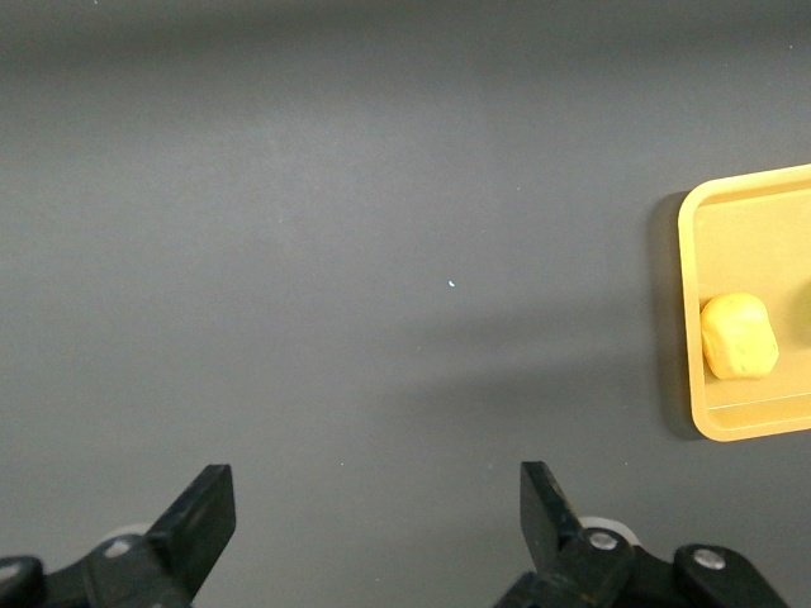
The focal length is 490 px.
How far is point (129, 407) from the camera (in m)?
0.519
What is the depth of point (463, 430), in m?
0.526
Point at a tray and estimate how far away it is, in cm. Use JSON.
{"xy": [744, 224], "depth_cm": 49.2}
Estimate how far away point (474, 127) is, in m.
0.477
